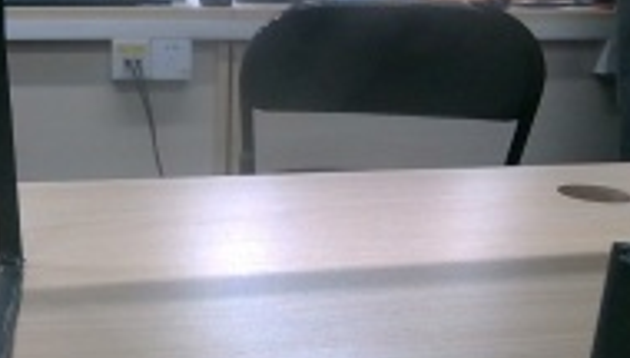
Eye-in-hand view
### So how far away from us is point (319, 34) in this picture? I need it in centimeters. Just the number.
107.4

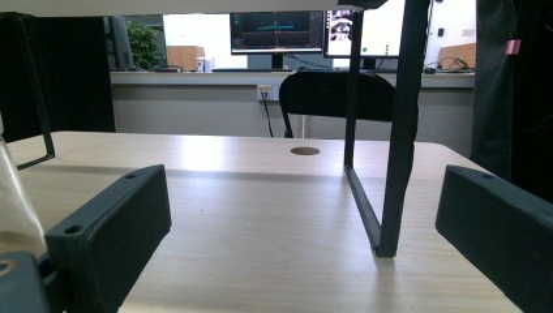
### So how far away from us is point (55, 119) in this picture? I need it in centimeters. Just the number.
128.8

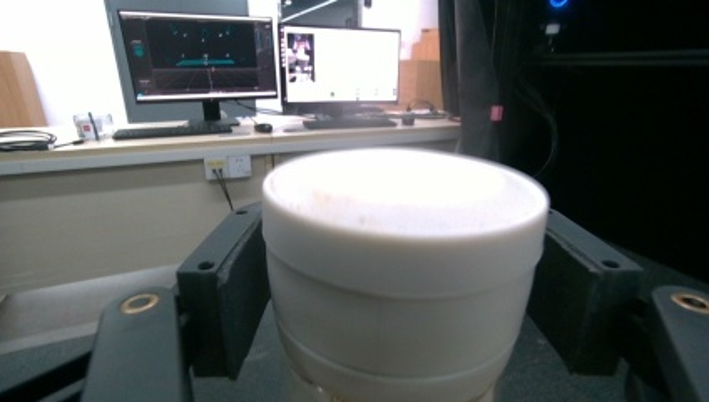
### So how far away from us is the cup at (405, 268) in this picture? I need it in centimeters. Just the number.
6.1

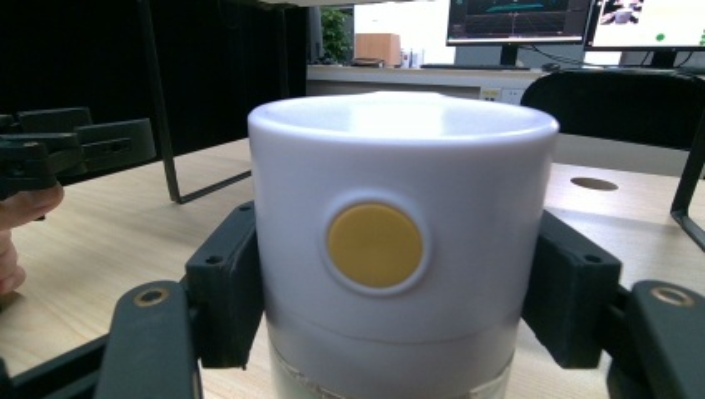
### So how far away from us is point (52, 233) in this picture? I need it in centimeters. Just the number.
33.4

